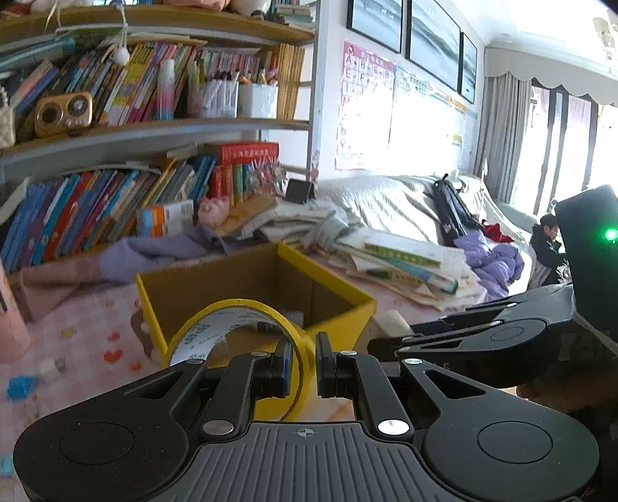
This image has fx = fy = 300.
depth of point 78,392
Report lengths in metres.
It's roughly 0.28 metres from the lens.
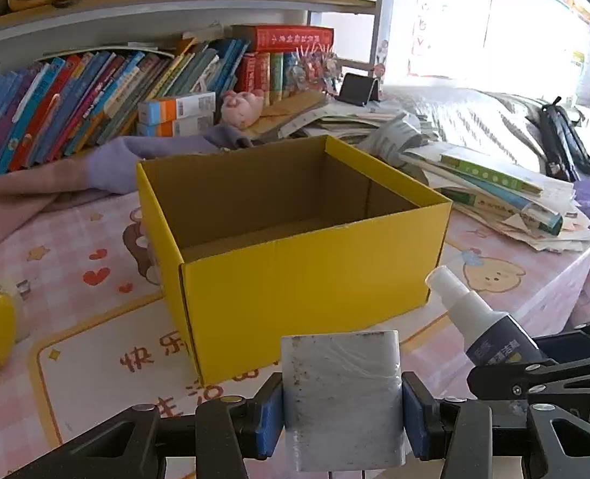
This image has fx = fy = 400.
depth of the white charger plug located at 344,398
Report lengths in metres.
It's roughly 0.13 metres from the lens.
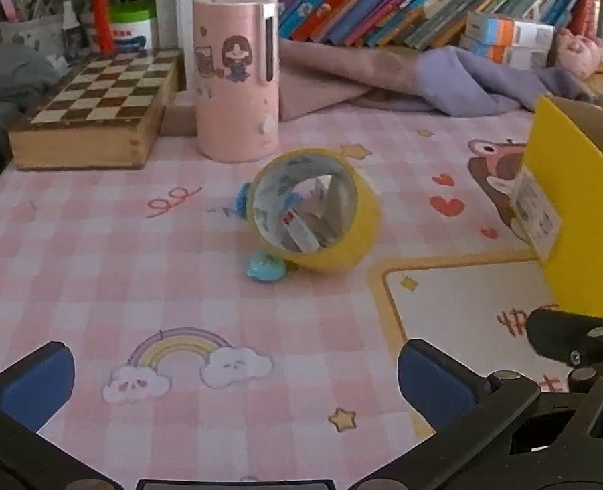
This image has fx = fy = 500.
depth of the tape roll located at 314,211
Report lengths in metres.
It's roughly 0.40 metres from the lens.
